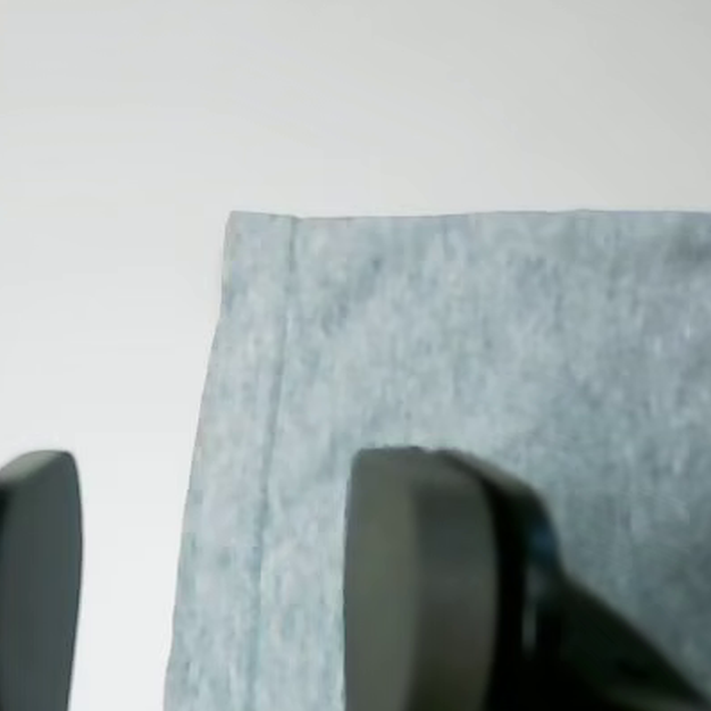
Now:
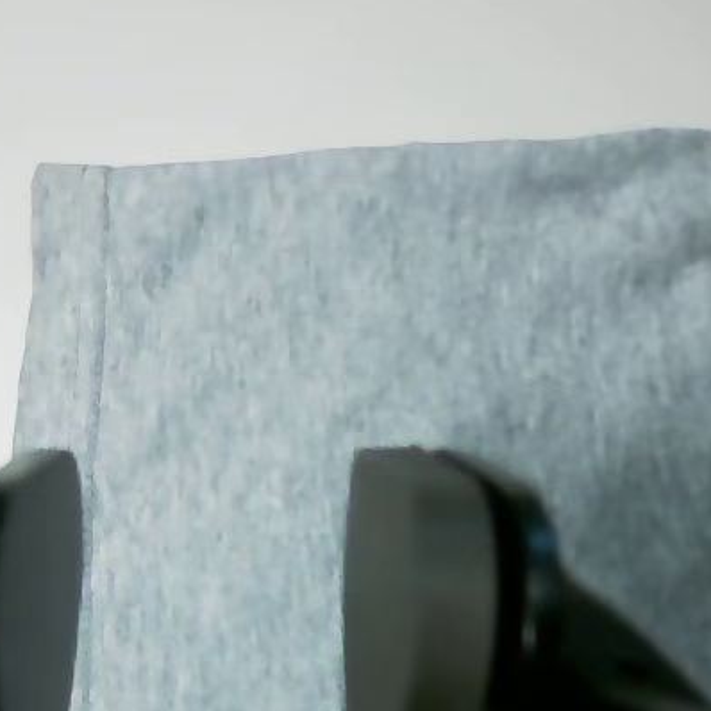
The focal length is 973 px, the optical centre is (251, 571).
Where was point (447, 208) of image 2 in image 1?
[608, 268]
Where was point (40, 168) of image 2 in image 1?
[233, 215]
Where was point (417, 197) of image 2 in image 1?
[581, 257]
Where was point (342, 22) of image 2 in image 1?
[516, 97]
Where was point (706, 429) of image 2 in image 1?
out of view
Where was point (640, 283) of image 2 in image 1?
out of view
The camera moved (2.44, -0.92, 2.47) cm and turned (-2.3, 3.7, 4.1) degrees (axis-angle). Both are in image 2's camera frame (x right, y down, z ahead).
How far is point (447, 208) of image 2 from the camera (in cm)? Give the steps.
Match in image 1: (608, 268)
Lens distortion: small
Corrected for the turn = (608, 268) rotated by (2.3, -3.7, -4.1) degrees = (519, 209)
Shift in x = 519 - 447 = 72 px
Pixels from centre = 519 - 251 = 268 px
Depth = (focal length * move right - pixels from centre * move ahead) / shift = (973 * 2.44 - 268 * 2.47) / 72 = (2374.12 - 661.96) / 72 = 1712.16 / 72 = 23.8 cm
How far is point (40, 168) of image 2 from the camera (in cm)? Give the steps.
Match in image 1: (233, 215)
Lens distortion: small
Corrected for the turn = (233, 215) rotated by (2.3, -3.7, -4.1) degrees = (142, 173)
Shift in x = 142 - 40 = 102 px
Pixels from centre = 142 - 251 = -109 px
Depth = (focal length * move right - pixels from centre * move ahead) / shift = (973 * 2.44 - (-109) * 2.47) / 102 = (2374.12 - (-269.23)) / 102 = 2643.35 / 102 = 25.9 cm
